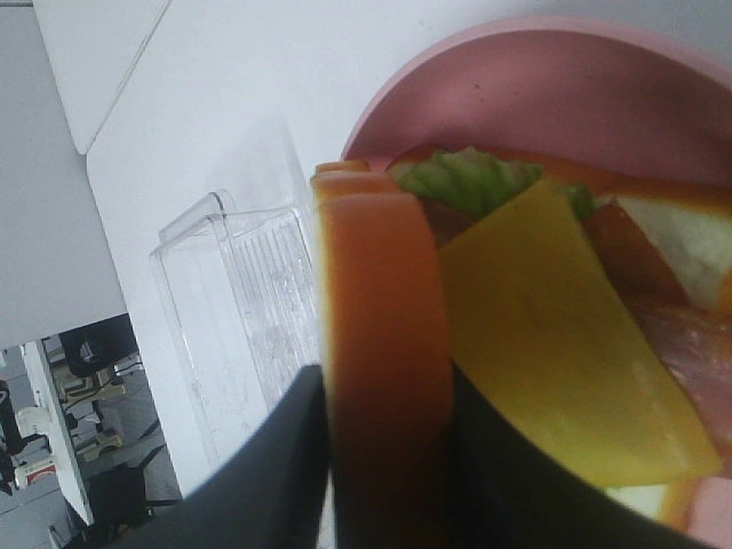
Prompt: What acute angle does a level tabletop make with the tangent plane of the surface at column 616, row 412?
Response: ~2 deg

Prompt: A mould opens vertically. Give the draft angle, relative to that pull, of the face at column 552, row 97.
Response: ~72 deg

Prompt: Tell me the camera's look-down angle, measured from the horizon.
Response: ~35 deg

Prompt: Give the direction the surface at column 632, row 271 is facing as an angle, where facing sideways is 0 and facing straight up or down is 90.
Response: ~76 deg

